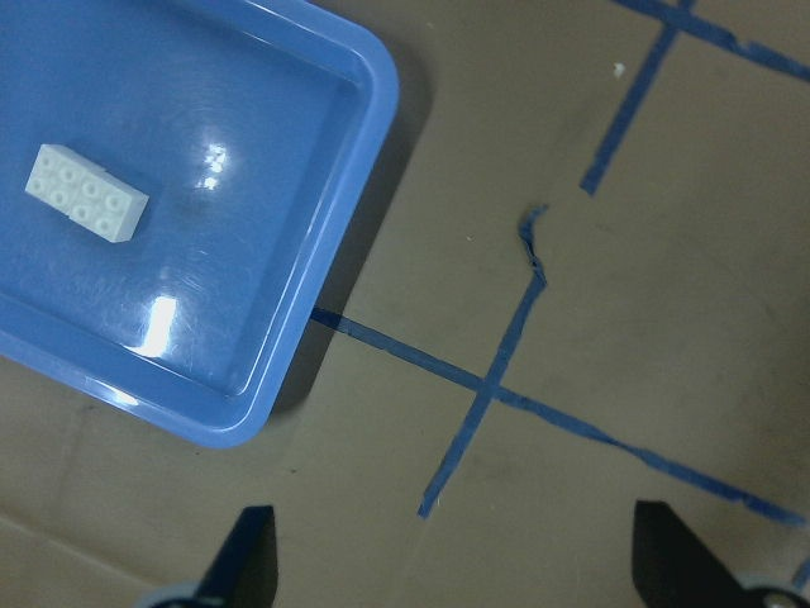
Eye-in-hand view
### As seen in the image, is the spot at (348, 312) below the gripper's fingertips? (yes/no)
No.

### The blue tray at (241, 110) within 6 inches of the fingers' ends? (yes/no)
No.

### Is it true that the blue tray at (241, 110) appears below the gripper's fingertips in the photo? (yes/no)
No.

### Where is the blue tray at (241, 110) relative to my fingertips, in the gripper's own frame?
Left 4.5 inches, up 6.0 inches, forward 8.5 inches.

